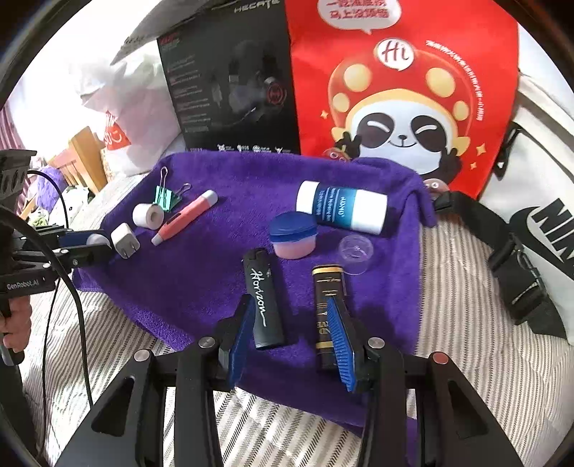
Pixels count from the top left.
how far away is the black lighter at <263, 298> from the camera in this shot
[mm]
149mm.
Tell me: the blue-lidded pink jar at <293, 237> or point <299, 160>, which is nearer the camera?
The blue-lidded pink jar at <293, 237>.
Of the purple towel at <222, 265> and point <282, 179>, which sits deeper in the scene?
Point <282, 179>.
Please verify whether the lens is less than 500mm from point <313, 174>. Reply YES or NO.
YES.
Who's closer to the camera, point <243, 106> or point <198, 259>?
Point <198, 259>.
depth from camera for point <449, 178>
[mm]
187mm.
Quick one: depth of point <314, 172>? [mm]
219mm.
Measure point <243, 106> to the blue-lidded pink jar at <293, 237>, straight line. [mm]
199mm.
